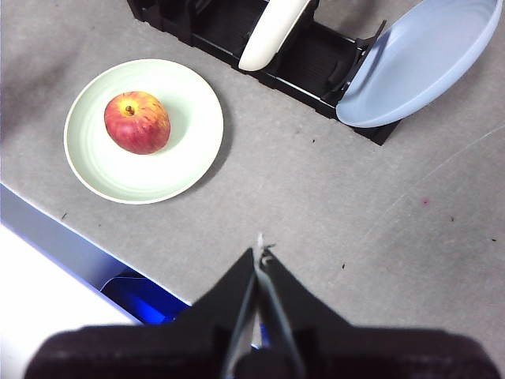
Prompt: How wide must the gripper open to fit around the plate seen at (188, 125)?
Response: 19.6 cm

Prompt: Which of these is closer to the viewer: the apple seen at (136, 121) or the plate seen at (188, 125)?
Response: the apple

